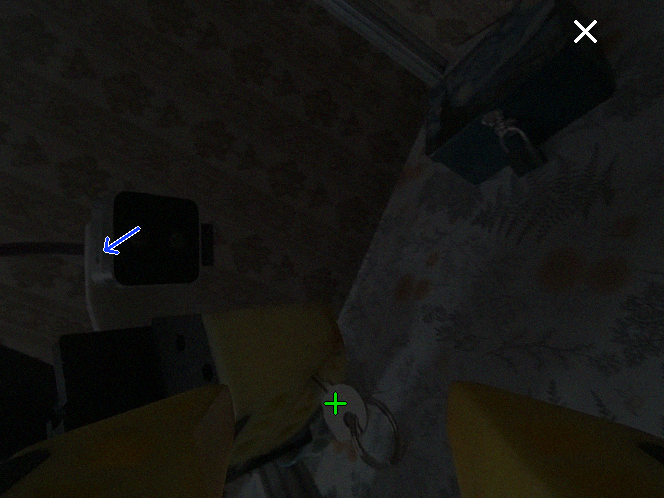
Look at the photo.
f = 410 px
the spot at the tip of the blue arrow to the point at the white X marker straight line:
43.8 centimeters
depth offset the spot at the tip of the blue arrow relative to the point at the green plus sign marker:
4.3 centimeters
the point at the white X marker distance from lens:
37.3 centimeters
